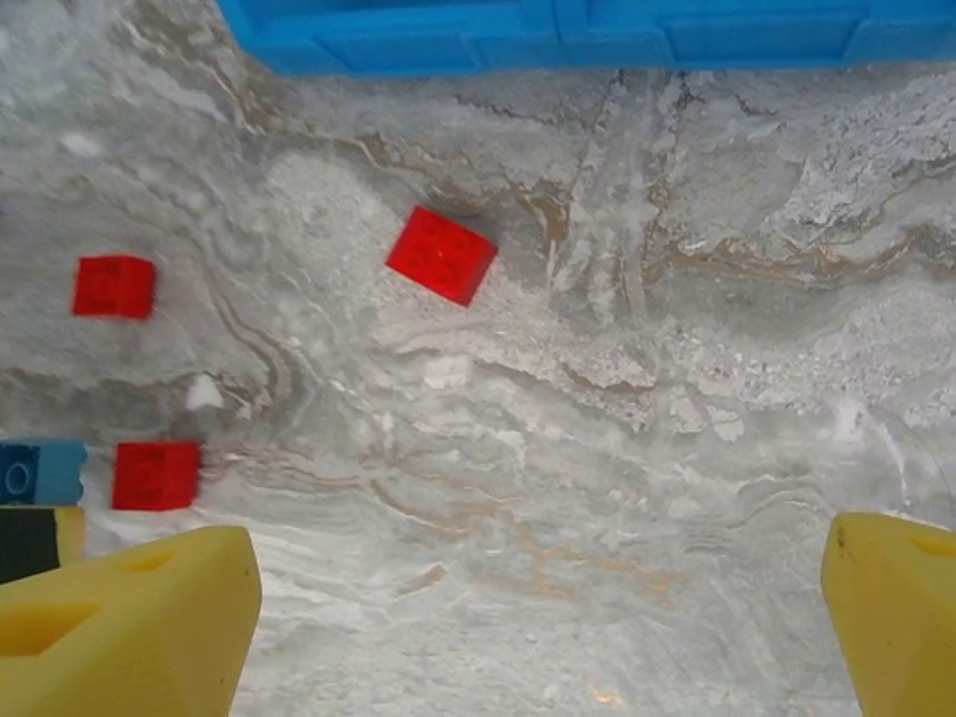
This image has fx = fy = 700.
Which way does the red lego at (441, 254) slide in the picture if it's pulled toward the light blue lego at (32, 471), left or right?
Left.
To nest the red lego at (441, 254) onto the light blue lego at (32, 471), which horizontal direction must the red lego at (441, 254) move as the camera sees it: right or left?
Left.
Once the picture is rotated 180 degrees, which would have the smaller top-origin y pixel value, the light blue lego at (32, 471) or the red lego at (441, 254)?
The light blue lego.
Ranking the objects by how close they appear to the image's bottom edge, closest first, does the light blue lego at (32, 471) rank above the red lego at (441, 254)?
Yes.
